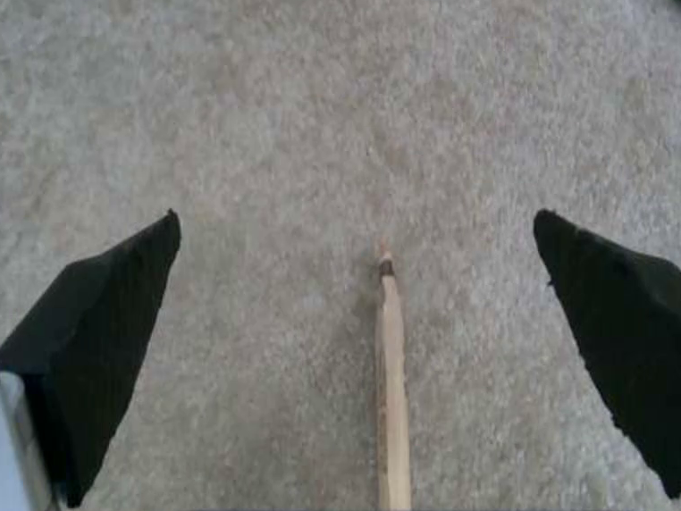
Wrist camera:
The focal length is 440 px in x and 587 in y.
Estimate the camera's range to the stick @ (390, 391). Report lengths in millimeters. 188
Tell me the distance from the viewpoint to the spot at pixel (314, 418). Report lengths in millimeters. 189
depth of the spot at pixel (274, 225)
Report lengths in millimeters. 216
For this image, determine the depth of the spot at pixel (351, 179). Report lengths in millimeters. 231
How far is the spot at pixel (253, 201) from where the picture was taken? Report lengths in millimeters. 218
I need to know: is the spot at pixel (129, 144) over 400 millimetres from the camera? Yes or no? No.
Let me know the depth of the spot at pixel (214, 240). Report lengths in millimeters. 208
